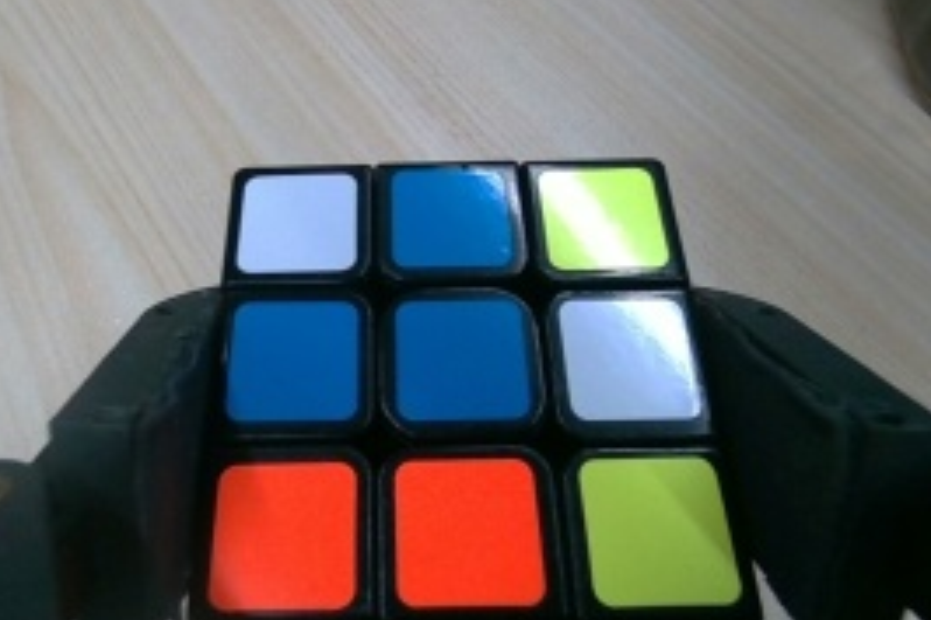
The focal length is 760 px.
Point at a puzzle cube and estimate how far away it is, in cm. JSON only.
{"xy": [463, 394], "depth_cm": 7.3}
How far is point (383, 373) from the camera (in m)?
0.075
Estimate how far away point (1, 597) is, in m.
0.052
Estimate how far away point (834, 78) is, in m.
0.178
